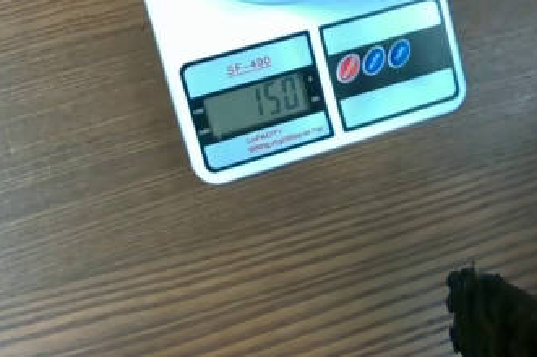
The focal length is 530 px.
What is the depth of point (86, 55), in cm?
27.2
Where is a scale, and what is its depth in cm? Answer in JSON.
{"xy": [304, 73], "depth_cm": 26.5}
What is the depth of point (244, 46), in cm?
25.9
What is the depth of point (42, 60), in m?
0.269
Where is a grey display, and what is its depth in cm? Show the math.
Position in the image: (257, 106)
Edges: (208, 120), (304, 91)
Apparent size = √((304 − 208)² + (120 − 91)²) = 100 px
True size ≈ 5.1 cm
Depth = focal length × true size ÷ apparent size = 530 × 5.1 ÷ 100 = 27.0 cm
